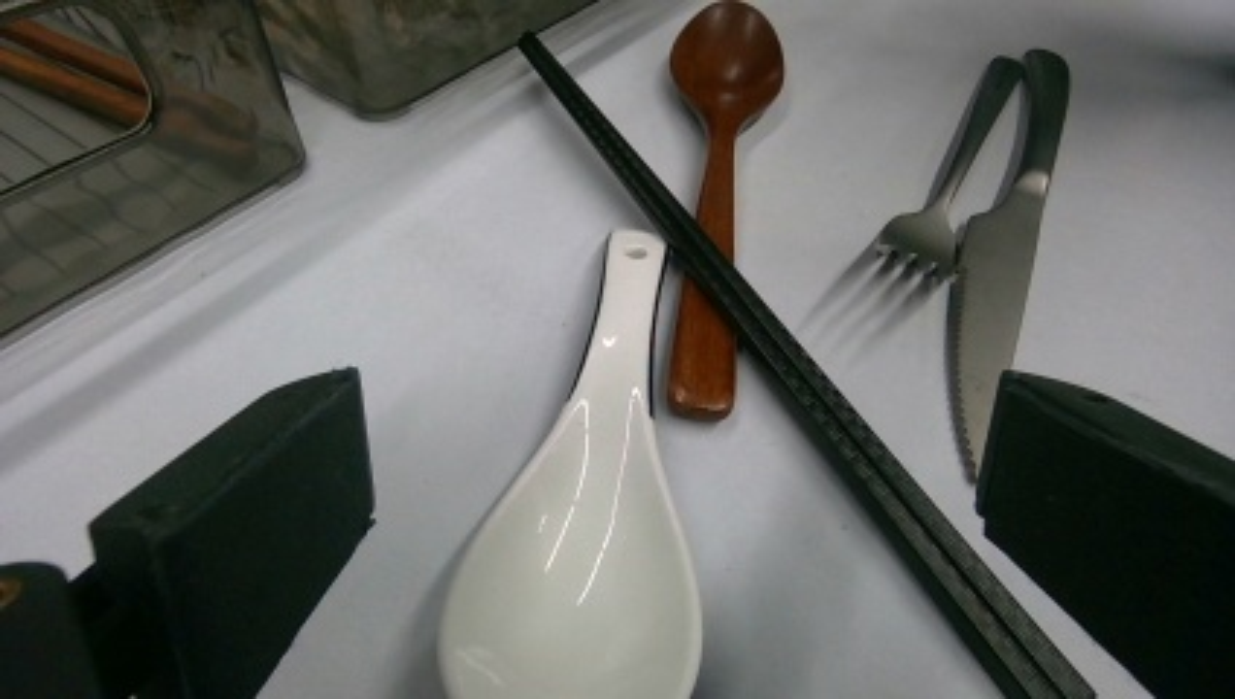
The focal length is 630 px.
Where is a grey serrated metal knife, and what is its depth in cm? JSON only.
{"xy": [1000, 231], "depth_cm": 19.7}
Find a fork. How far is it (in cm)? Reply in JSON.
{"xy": [916, 240], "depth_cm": 19.1}
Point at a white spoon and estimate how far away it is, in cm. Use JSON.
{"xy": [572, 621], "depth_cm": 10.5}
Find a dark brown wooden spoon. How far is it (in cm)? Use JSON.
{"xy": [726, 59], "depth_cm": 22.4}
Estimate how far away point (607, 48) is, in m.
0.253
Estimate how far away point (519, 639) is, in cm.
10.2
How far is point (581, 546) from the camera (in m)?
0.117
